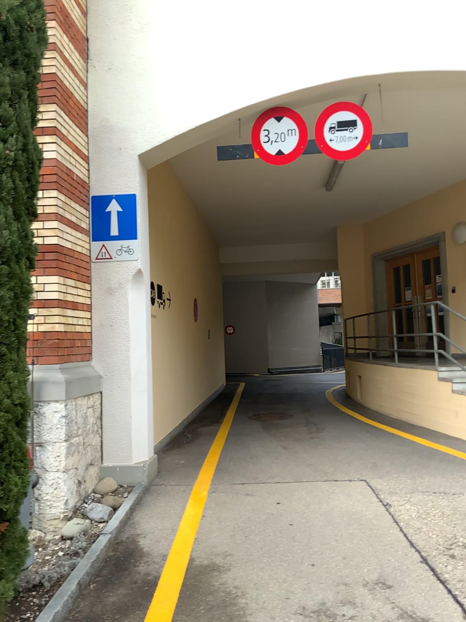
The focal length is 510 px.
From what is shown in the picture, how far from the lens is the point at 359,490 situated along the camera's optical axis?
464 centimetres

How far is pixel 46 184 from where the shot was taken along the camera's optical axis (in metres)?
4.52

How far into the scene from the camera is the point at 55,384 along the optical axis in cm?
436

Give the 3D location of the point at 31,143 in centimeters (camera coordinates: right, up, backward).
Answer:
(-108, 86, -276)

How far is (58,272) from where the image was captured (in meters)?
4.59

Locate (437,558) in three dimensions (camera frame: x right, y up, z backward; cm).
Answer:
(135, -167, -338)

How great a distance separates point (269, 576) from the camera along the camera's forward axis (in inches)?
128

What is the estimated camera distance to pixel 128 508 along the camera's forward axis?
443 cm

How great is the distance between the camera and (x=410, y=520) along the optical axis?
400cm

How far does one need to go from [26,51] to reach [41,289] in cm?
220

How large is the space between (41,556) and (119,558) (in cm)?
52

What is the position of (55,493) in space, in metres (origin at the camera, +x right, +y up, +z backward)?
(-1.48, -1.59, -4.32)

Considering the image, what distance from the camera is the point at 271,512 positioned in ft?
13.9

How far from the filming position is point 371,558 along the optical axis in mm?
3406

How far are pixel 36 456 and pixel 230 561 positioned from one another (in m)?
1.85
